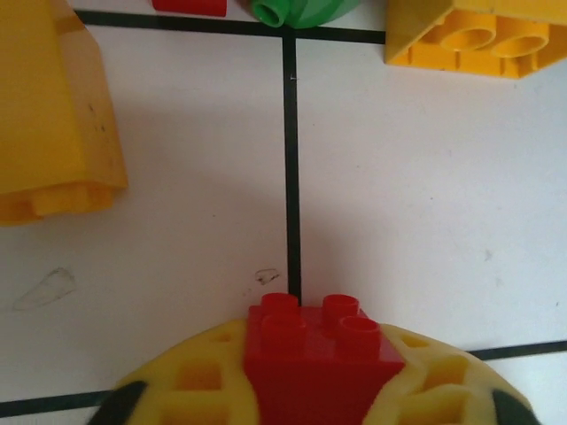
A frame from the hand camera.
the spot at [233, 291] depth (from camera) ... 98 mm
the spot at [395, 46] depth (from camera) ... 99 mm
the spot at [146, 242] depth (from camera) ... 94 mm
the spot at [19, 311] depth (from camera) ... 88 mm
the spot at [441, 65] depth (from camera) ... 106 mm
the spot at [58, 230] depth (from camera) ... 90 mm
